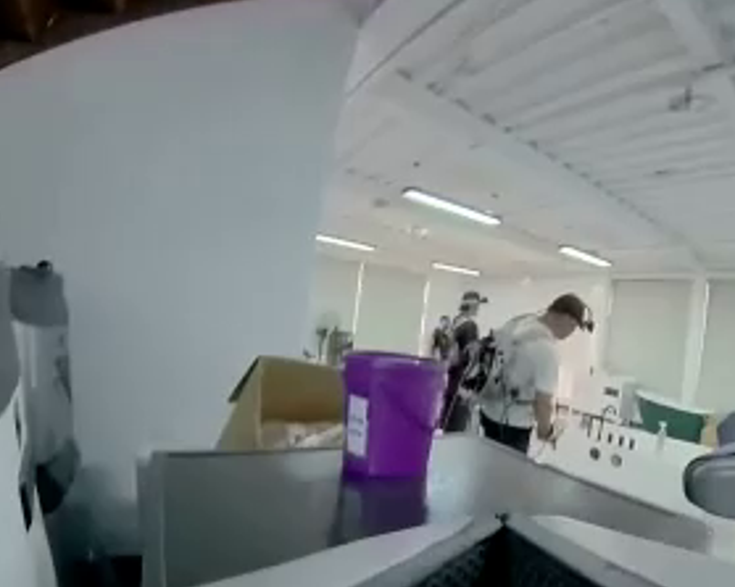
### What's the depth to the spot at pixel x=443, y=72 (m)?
Roughly 2.3 metres

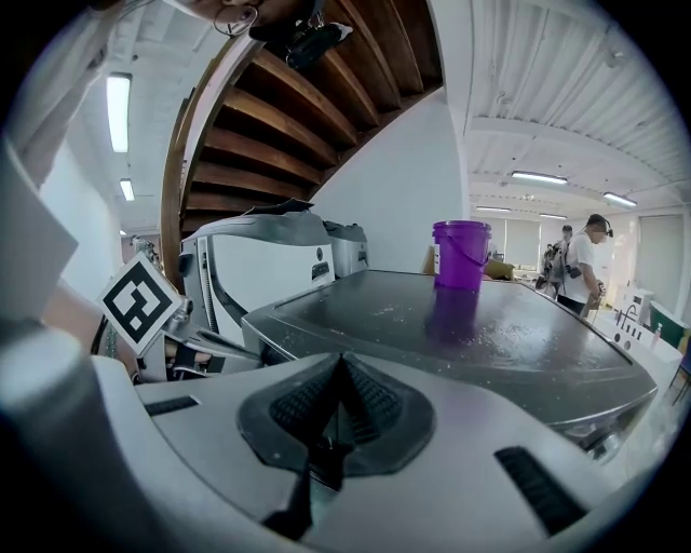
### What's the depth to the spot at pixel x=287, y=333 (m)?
Roughly 0.2 metres

